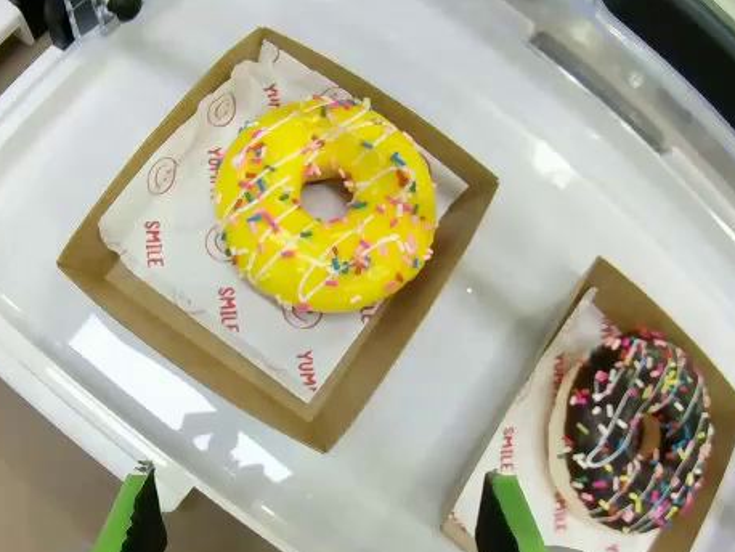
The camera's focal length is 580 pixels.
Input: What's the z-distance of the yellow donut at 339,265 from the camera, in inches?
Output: 8.7
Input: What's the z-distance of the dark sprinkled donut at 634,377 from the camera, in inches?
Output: 8.7
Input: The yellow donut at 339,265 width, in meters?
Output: 0.089
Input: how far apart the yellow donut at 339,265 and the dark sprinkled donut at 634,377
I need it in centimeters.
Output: 14.0
